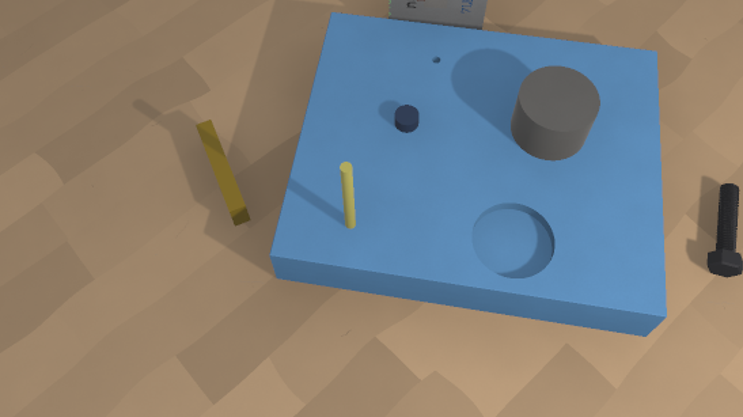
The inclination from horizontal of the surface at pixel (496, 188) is 0 deg.
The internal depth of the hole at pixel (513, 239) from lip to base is 0.3 inches.
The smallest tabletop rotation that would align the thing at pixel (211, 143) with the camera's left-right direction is 66 deg.
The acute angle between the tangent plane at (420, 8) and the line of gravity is 0 deg.
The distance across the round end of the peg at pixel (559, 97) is 1.6 inches.
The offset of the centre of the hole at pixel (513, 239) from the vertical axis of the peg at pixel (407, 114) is 3.4 inches.
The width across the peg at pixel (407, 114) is 0.5 inches.
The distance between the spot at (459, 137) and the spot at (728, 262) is 6.0 inches.
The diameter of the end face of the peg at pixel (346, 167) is 0.2 inches.
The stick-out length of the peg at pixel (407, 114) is 0.3 inches.
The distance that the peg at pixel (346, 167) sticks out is 2.3 inches.
